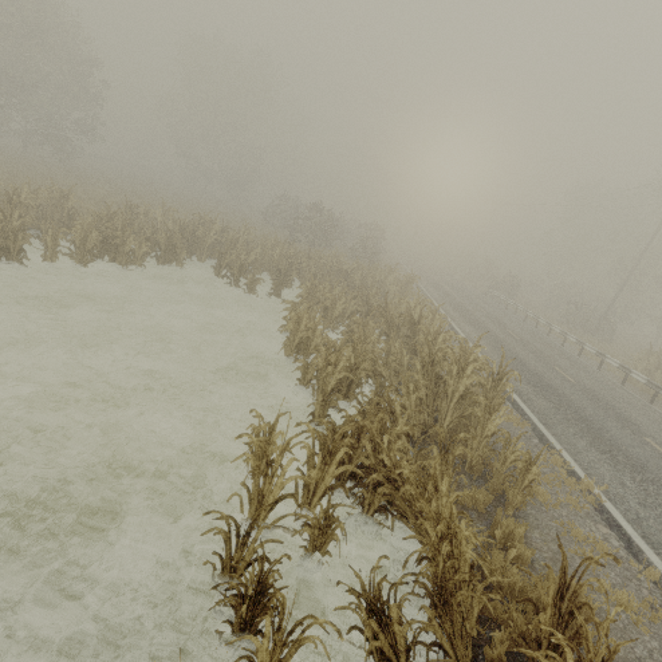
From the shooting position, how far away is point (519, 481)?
676cm

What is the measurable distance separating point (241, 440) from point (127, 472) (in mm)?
2133

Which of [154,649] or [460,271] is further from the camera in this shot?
[460,271]

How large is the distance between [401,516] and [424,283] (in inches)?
1142

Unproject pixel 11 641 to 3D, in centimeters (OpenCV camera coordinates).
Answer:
(-297, 288, 411)

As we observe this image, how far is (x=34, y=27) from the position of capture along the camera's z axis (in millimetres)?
28838

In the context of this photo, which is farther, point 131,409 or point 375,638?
point 131,409

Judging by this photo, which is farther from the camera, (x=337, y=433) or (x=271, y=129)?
(x=271, y=129)

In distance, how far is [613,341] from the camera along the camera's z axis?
108ft

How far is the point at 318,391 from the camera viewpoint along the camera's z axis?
941cm

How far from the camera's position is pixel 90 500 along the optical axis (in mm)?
5878

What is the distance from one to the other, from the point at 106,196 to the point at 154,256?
1360cm

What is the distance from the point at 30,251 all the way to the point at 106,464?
1107 centimetres

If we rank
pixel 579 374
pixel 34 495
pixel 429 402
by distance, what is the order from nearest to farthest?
pixel 34 495 < pixel 429 402 < pixel 579 374

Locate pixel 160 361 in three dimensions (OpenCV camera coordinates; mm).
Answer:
(-4052, 706, 10294)

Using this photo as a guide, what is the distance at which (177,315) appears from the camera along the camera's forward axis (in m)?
13.6

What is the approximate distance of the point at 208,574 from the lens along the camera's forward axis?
5335 mm

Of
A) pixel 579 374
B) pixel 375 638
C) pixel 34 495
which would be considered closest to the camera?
pixel 375 638

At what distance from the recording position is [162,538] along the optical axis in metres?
5.64

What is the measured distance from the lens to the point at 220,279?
17.4 metres
